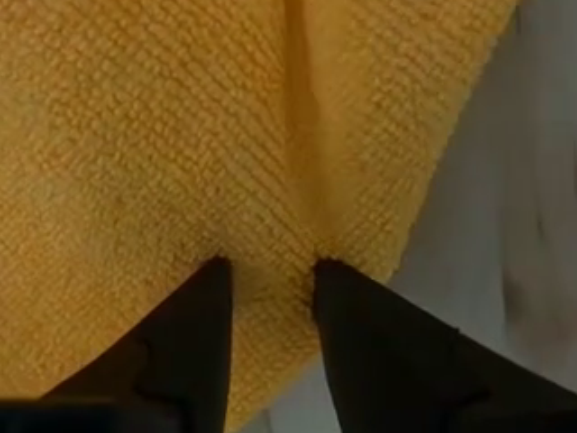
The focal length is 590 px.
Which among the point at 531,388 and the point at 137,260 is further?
the point at 137,260

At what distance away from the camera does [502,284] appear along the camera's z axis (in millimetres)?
106

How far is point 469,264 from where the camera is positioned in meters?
0.106

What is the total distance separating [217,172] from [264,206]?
10 mm

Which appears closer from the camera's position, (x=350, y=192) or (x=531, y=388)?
(x=531, y=388)

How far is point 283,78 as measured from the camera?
99 millimetres

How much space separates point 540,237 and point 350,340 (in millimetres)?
39

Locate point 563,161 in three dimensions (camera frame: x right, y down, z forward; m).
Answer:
(0.044, -0.009, 0.099)

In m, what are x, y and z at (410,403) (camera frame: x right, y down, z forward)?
(0.014, 0.021, 0.069)

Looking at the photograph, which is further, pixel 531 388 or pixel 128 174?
pixel 128 174

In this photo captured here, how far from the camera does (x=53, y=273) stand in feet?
0.359

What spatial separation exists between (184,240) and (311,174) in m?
0.026

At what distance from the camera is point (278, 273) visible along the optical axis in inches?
4.17

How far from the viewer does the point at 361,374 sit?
0.275 feet

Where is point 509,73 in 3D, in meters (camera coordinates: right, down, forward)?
(0.035, -0.023, 0.096)

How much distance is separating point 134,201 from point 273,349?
0.038 meters

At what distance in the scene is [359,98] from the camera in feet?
0.314

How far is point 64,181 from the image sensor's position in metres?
0.102

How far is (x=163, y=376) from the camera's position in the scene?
0.062 m

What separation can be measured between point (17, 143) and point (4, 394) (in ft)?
0.182

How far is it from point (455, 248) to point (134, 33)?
6.6 cm
